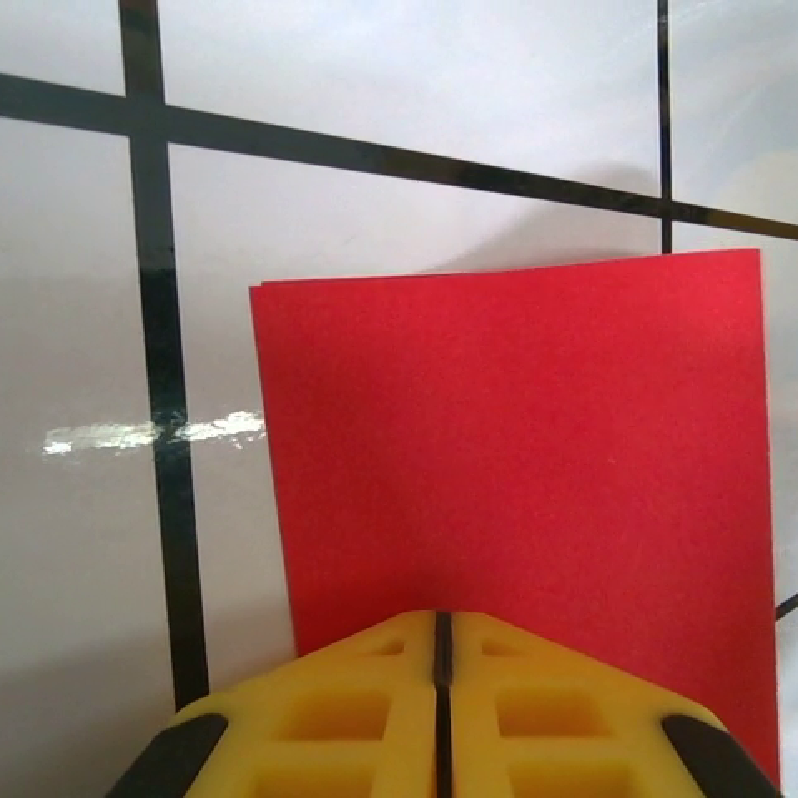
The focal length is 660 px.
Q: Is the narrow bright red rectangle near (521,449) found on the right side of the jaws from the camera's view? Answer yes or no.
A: yes
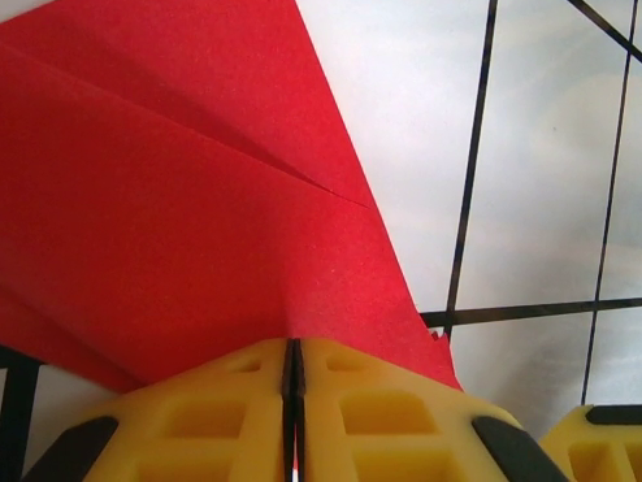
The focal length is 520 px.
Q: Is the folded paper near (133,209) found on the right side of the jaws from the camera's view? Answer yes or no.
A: no
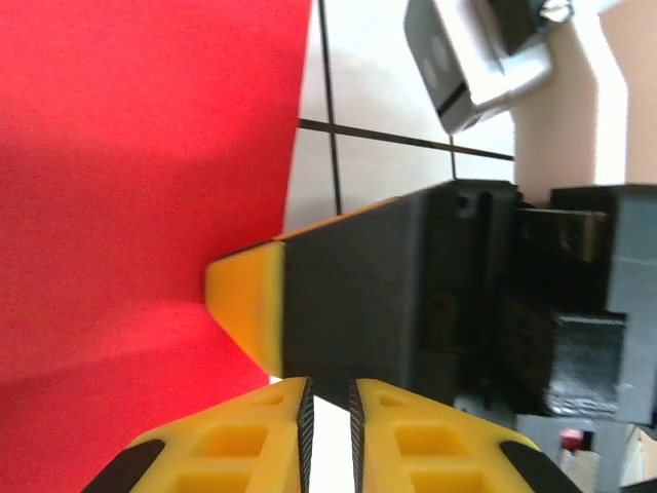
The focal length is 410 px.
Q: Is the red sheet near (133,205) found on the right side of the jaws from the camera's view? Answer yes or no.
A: no
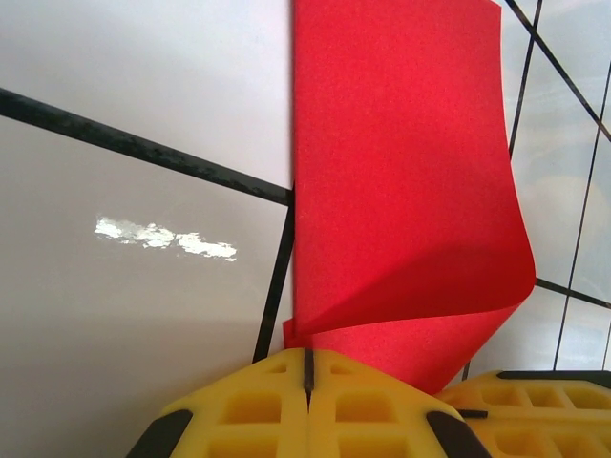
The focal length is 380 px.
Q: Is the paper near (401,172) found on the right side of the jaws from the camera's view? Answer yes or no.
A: yes
